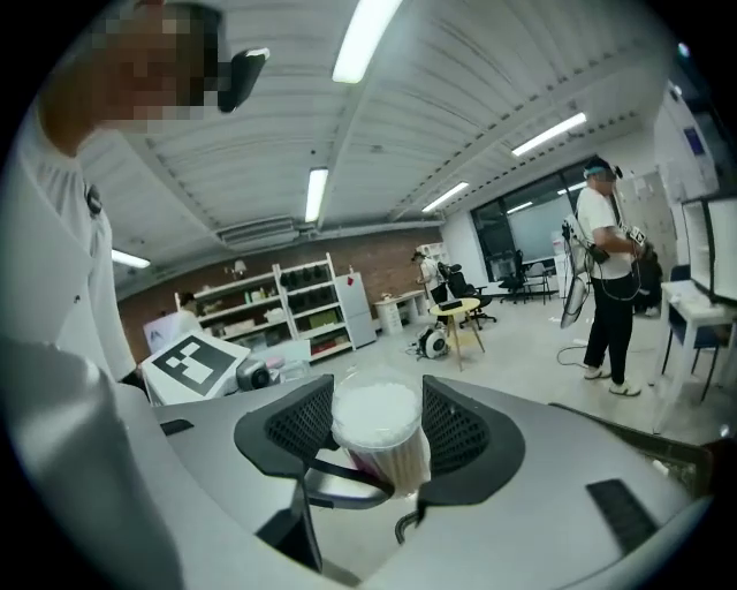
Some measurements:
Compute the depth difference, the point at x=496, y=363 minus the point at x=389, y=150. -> I'd say -35 centimetres.
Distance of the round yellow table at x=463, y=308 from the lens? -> Close to 176 centimetres.
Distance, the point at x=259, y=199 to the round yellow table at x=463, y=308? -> I get 320 centimetres.
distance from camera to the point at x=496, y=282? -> About 416 centimetres.
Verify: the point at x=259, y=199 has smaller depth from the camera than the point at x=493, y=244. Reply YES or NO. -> YES
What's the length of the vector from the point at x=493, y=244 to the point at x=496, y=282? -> The distance is about 107 centimetres.
